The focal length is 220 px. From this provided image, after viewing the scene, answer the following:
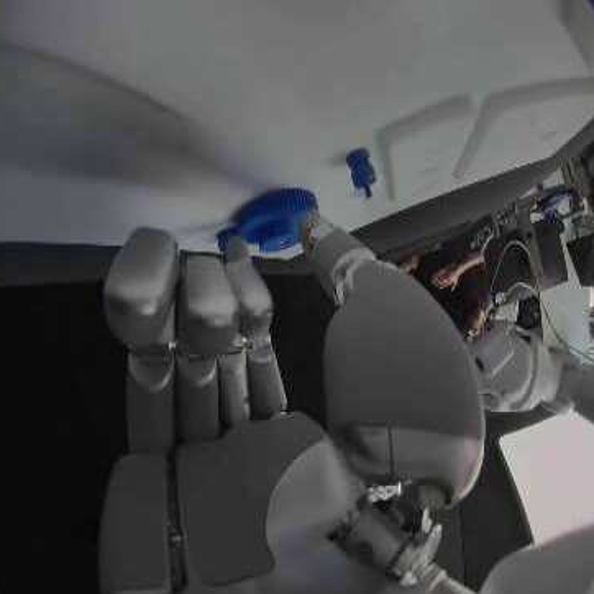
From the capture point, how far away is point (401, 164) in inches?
4.68

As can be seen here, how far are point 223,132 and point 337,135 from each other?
0.053 m

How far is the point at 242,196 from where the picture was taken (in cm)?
12.2

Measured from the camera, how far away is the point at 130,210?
0.302 feet

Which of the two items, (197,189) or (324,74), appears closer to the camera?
(324,74)

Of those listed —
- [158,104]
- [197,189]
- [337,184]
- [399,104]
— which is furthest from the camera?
[337,184]

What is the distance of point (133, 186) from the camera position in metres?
0.077

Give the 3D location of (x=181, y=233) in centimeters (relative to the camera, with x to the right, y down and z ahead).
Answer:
(-8.1, -3.5, 13.9)

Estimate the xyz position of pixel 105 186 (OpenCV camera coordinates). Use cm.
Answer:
(-8.2, -3.8, 6.8)

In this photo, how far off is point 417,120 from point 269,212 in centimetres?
9.2

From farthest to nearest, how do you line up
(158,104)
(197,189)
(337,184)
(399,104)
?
(337,184) → (197,189) → (399,104) → (158,104)

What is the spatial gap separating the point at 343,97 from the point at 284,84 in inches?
1.04

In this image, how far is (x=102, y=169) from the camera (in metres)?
0.060

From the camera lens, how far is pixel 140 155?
0.064 metres

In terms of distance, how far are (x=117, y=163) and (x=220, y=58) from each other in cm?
5.3

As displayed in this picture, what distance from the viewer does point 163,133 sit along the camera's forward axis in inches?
2.40

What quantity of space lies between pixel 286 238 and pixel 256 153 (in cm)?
5.9

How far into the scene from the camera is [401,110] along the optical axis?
0.083 metres

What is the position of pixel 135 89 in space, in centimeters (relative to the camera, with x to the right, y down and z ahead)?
(-4.6, -4.7, 4.1)

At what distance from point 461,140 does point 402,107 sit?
2.25 inches

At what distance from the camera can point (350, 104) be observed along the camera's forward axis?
0.249 ft

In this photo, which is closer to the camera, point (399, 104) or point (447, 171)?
point (399, 104)

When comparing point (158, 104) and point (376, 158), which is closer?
point (158, 104)
